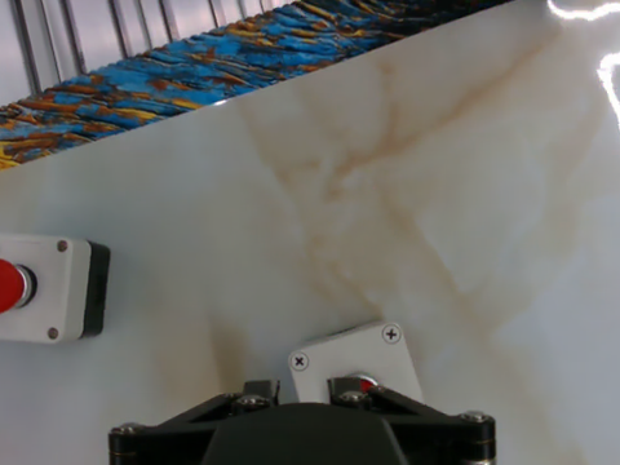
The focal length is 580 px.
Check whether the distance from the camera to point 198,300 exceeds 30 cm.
yes
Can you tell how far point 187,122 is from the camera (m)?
0.47
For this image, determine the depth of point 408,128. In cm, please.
46
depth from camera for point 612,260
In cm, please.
45
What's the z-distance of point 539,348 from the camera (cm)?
44
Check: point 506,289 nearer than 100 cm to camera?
yes
